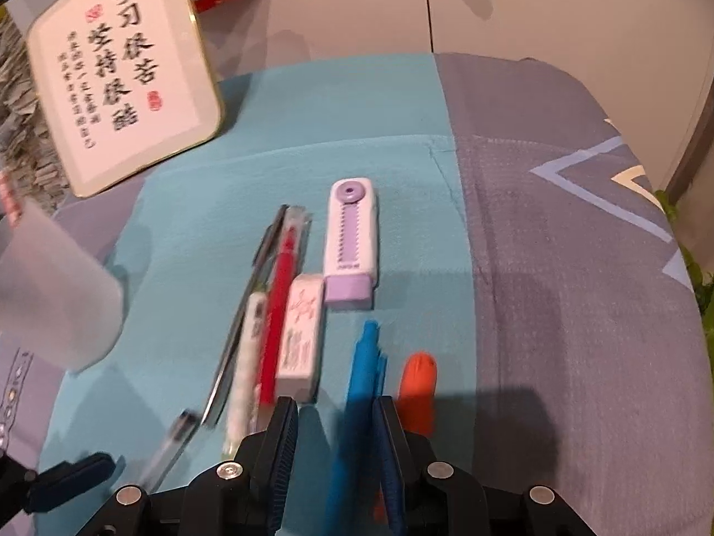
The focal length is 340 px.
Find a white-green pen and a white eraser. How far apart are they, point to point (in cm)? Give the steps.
White-green pen: at (245, 371), depth ≈ 14.1 cm
White eraser: at (300, 338), depth ≈ 14.5 cm
Gap across the image ≈ 2.7 cm
Depth gap = 14.5 - 14.1 = 0.4 cm
Straight-line distance = sqrt(gap across the image^2 + depth gap^2) = sqrt(2.7^2 + 0.4^2) = 2.7 cm
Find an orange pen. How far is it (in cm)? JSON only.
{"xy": [416, 388], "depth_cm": 12.9}
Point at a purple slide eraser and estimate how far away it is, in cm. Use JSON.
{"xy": [350, 244], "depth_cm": 15.6}
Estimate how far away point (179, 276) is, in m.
0.190
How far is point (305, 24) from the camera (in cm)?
38.9
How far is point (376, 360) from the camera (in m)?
0.139
